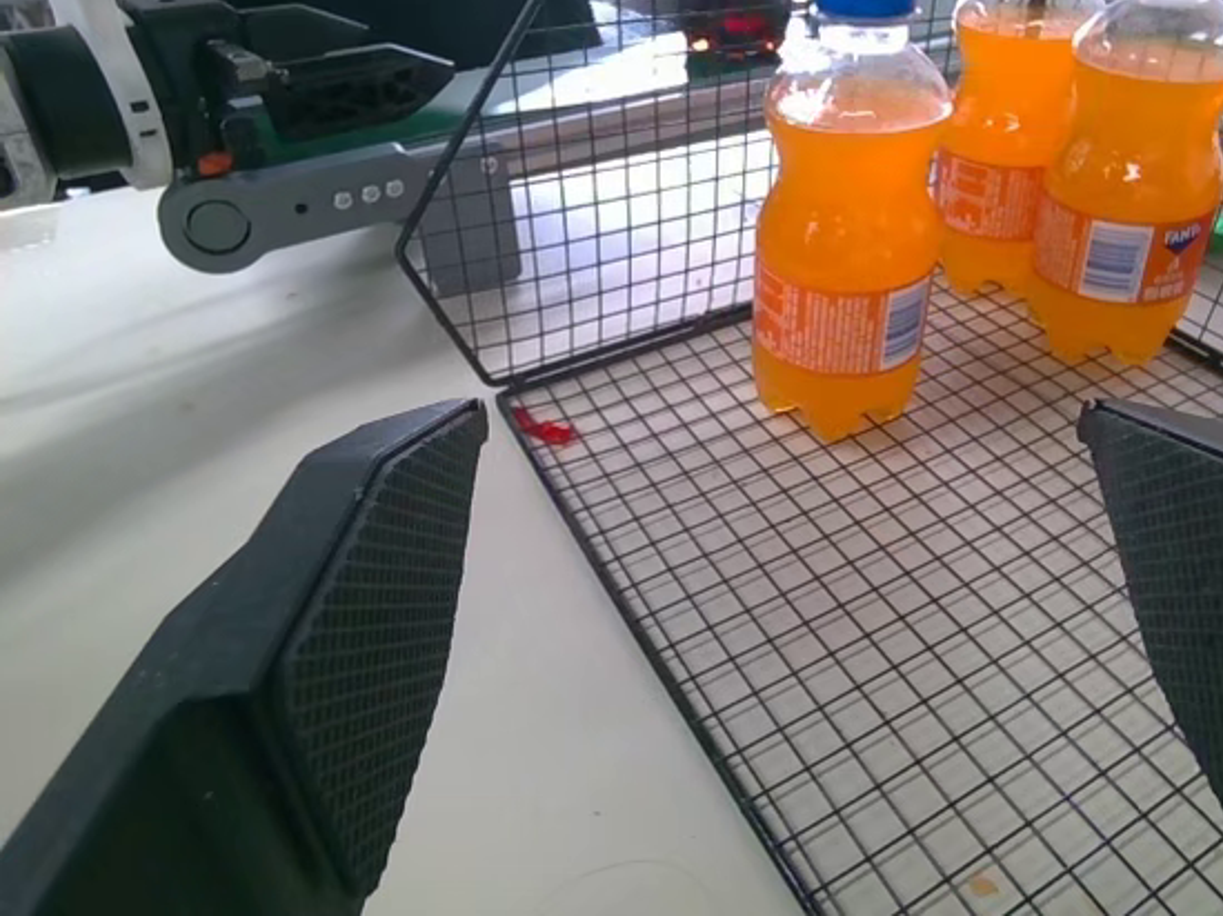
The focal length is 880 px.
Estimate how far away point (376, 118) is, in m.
0.345
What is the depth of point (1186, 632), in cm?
8.1
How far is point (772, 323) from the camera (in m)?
0.306
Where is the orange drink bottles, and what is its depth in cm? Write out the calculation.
Pixel: (850, 207)
Endpoints: (773, 187), (933, 198)
Size in the image = sqrt((933 - 773)**2 + (198 - 187)**2) = 160 px
Actual size ~ 5.3 cm
Depth = focal length * actual size / size in the image = 880 * 5.3 / 160 = 29.1 cm
